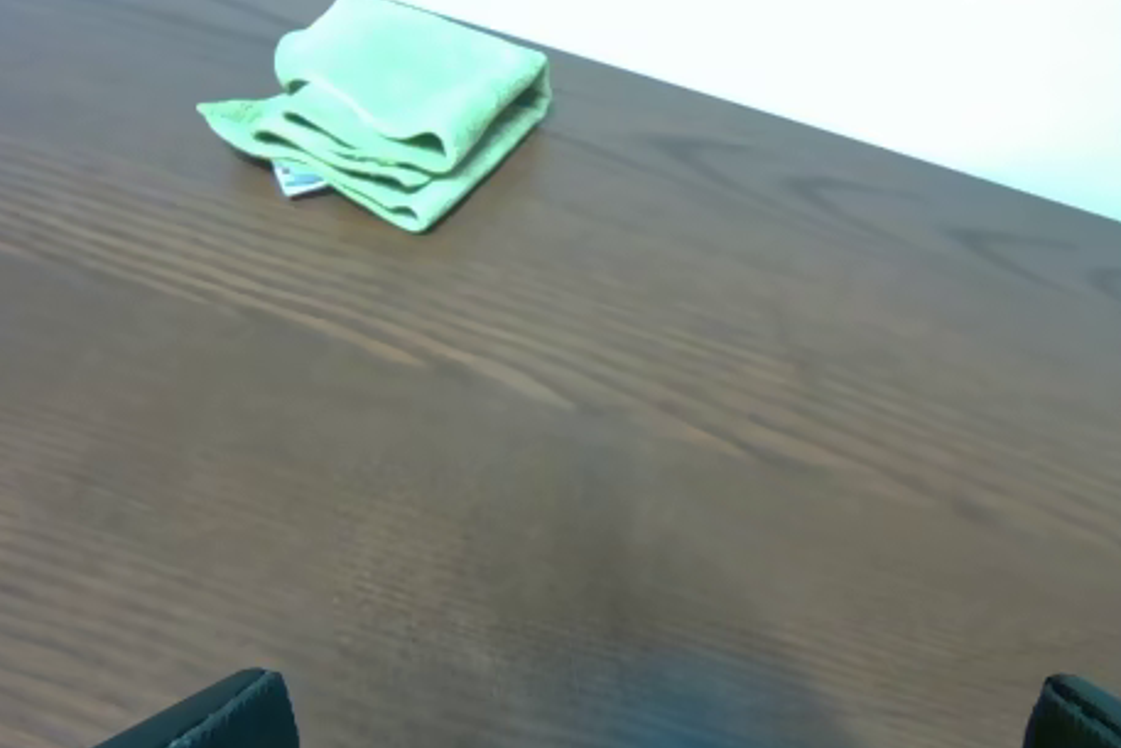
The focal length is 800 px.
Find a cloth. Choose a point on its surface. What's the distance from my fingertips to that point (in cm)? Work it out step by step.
Where the fingertips would meet: at (645, 715), depth ≈ 9.5 cm
Cloth: at (410, 101), depth ≈ 39.3 cm
Ahead = object depth - fingertip depth = 39.3 - 9.5 = 29.8 cm
Right of the fingertips ≈ -11.9 cm
Down from the fingertips ≈ -19.8 cm
Distance = sqrt(ahead^2 + right^2 + down^2) = sqrt(29.8^2 + (-11.9)^2 + (-19.8)^2) = 37.7 cm
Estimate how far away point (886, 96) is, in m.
0.576
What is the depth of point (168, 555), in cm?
23.7
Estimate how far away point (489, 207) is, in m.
0.406
